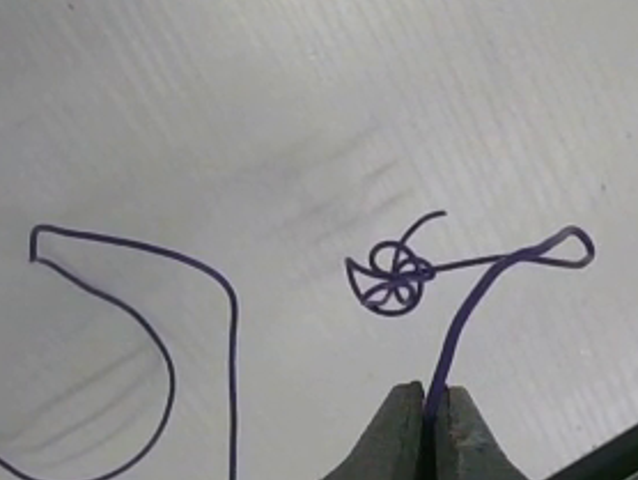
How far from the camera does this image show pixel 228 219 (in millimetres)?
301

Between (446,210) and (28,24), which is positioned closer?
(28,24)

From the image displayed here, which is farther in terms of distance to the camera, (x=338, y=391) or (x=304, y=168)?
(x=338, y=391)

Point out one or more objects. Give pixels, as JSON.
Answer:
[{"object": "thin purple wire", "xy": [476, 288]}]

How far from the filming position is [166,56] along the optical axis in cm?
28.3

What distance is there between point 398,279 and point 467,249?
0.03m

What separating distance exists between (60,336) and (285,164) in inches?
3.61

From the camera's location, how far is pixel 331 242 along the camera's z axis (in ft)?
1.01

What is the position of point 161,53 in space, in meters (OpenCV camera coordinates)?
(-0.046, -0.055, 0.283)

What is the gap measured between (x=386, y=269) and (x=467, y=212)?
3.5cm

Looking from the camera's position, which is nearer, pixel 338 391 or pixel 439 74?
pixel 439 74

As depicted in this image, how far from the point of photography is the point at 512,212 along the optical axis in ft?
1.04

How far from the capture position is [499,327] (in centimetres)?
32.9

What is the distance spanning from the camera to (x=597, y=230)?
0.32m

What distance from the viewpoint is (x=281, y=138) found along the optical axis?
29.6 centimetres

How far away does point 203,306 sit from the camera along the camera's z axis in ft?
1.01

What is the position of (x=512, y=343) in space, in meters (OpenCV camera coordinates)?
(0.073, 0.039, 0.332)

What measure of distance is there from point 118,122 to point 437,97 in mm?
101
